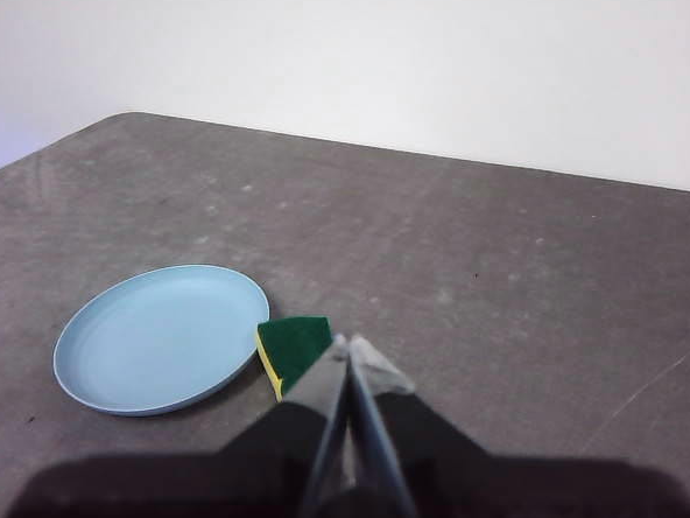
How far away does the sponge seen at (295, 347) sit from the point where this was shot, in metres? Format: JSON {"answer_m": 0.45}
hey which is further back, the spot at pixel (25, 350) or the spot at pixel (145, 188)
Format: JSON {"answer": "spot at pixel (145, 188)"}
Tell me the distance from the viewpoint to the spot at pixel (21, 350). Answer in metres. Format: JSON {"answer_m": 0.53}
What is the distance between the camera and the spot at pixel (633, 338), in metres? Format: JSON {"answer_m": 0.50}
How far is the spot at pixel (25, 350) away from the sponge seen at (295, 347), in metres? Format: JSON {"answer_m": 0.28}
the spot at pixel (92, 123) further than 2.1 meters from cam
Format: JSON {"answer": false}
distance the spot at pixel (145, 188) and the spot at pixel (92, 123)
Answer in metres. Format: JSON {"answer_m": 0.40}
